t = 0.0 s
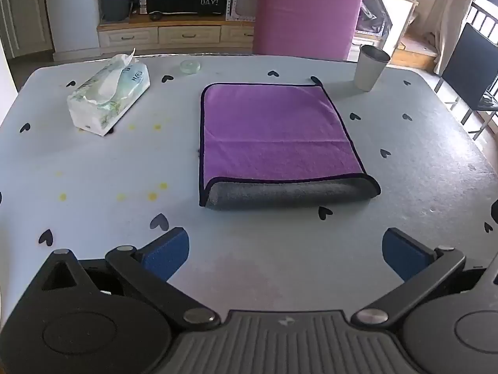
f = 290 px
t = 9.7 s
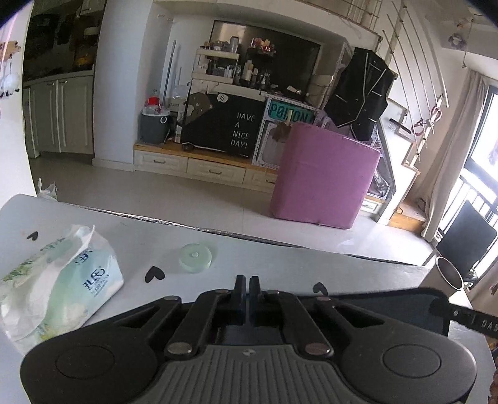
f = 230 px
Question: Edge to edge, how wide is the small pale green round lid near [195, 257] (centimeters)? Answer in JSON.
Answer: {"result_cm": 5.1}

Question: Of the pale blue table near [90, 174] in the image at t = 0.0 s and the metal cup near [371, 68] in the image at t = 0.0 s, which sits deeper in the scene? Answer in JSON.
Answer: {"result": "metal cup"}

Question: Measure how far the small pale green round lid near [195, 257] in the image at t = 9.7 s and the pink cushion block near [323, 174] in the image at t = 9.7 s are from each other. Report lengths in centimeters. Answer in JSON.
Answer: {"result_cm": 150.0}

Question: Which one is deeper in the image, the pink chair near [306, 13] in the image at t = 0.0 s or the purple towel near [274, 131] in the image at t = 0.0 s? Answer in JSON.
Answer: {"result": "pink chair"}

